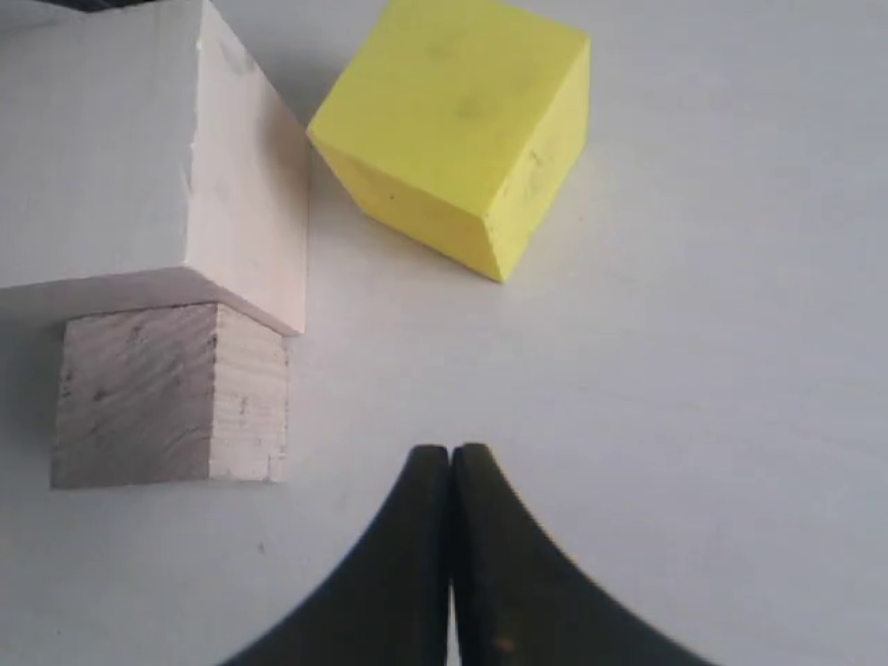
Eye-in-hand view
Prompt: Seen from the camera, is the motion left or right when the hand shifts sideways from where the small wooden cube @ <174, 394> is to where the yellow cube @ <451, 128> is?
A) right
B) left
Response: A) right

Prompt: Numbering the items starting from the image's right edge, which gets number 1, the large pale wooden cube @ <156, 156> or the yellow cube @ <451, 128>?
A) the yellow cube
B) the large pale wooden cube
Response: A) the yellow cube

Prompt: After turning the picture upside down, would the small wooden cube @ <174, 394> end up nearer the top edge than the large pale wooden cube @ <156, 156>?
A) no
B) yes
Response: B) yes

